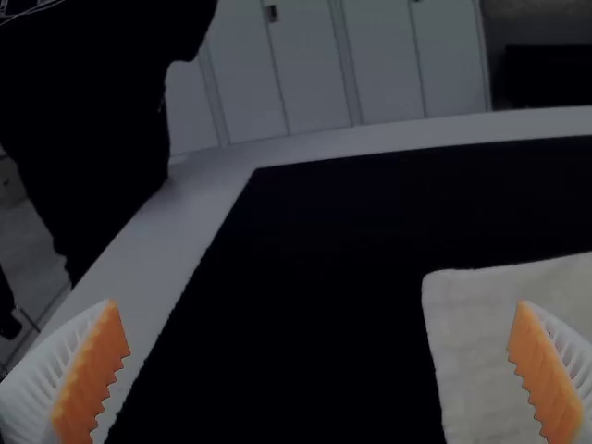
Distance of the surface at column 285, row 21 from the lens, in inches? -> 131.7 in
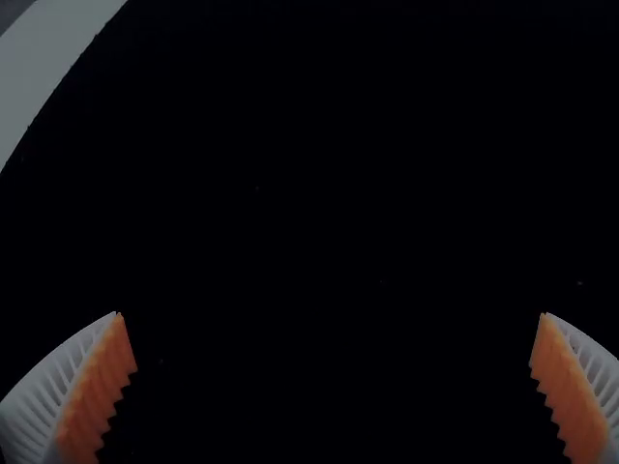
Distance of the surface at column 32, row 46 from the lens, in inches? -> 16.4 in
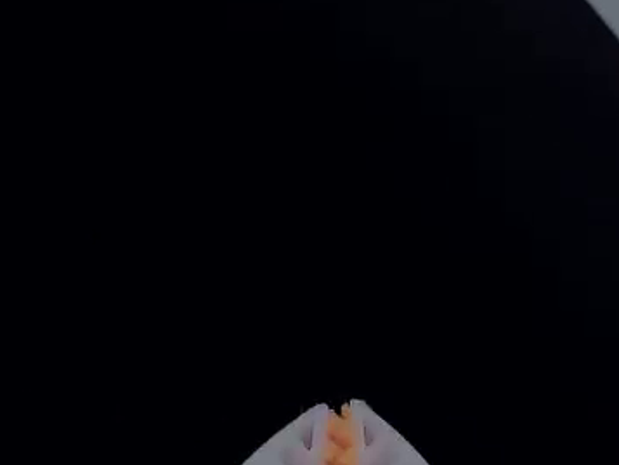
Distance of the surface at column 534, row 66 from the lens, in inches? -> 21.1 in
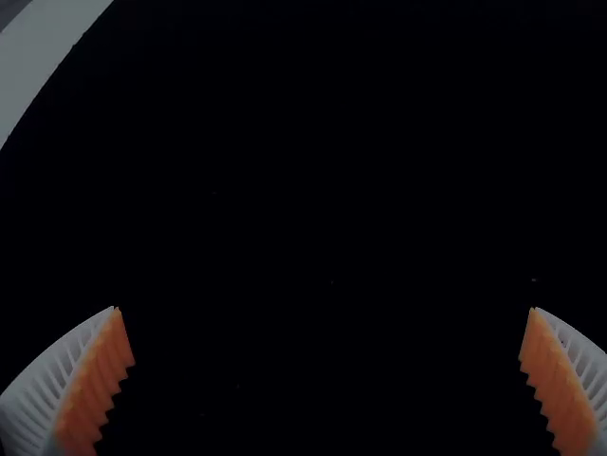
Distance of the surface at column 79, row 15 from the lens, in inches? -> 17.9 in
